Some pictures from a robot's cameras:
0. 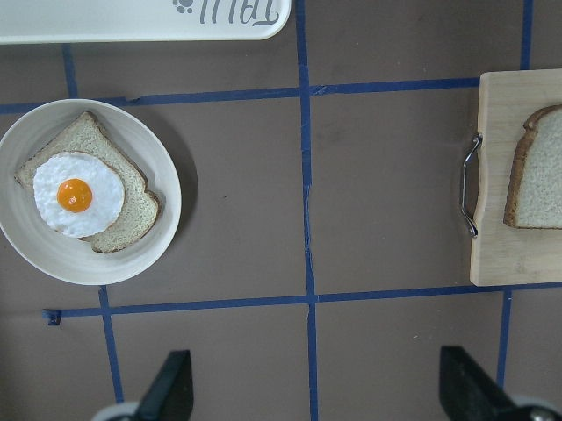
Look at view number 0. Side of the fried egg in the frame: left.
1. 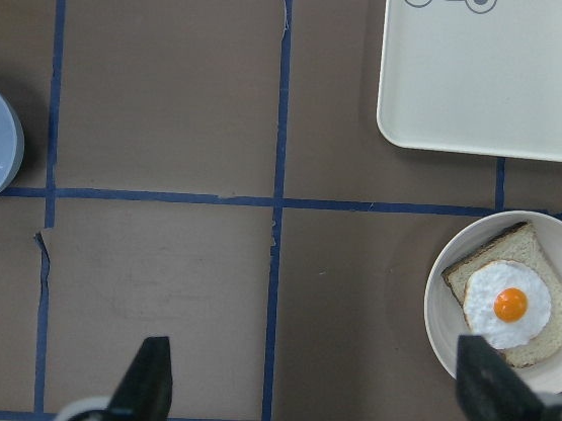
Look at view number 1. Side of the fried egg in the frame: right.
